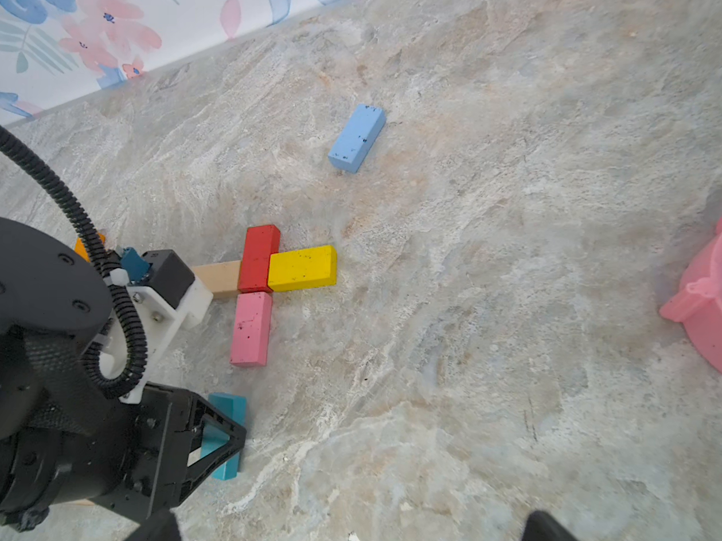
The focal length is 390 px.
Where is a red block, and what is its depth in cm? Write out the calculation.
Location: (259, 257)
Opposite edges: (253, 292), (264, 225)
Size in pixels = √((264 - 253)² + (292 - 225)²) = 68 px
True size ≈ 6.3 cm
Distance = focal length · true size / size in pixels = 390 · 6.3 / 68 = 36.1 cm
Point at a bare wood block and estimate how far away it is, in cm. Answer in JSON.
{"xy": [219, 277], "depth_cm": 37.0}
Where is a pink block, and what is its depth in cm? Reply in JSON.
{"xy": [250, 328], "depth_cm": 34.0}
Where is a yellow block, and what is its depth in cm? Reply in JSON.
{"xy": [302, 268], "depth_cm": 34.3}
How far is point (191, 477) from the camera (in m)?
0.25
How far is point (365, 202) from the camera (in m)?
0.36
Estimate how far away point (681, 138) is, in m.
0.29
